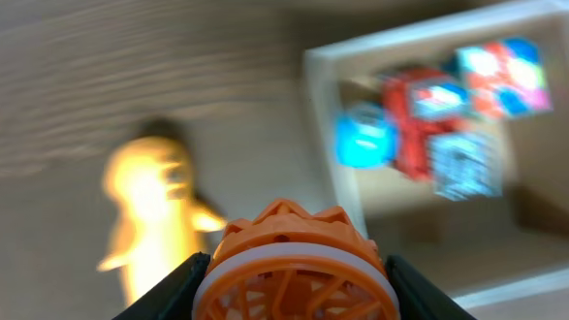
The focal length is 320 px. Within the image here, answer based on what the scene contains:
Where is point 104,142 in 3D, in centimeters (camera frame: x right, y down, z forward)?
(-17.6, -1.8, 31.1)

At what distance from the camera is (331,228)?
3.18 inches

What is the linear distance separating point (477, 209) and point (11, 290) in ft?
1.52

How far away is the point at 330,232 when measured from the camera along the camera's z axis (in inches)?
3.08

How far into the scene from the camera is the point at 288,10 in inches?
12.16

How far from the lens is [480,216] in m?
0.30

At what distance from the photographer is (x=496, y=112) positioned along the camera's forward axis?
250mm

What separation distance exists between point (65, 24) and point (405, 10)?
0.34 meters

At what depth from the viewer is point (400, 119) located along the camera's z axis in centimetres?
25.5

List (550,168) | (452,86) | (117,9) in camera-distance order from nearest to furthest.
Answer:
1. (452,86)
2. (550,168)
3. (117,9)

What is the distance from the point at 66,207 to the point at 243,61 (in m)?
0.23

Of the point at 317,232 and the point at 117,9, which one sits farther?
the point at 117,9

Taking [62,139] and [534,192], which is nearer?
[534,192]

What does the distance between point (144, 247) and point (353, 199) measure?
18.7 cm

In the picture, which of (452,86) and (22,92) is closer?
(452,86)

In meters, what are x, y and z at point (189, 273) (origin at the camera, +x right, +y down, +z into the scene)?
(-0.025, 0.030, 0.083)

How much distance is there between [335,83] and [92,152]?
0.811 ft

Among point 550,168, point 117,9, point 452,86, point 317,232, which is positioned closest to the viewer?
point 317,232

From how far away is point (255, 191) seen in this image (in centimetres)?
31.0

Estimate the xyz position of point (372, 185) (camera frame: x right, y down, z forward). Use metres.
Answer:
(0.086, 0.025, 0.305)

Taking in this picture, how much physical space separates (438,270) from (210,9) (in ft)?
1.12

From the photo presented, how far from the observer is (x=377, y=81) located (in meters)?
0.30

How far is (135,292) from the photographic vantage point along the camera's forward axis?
0.821 ft
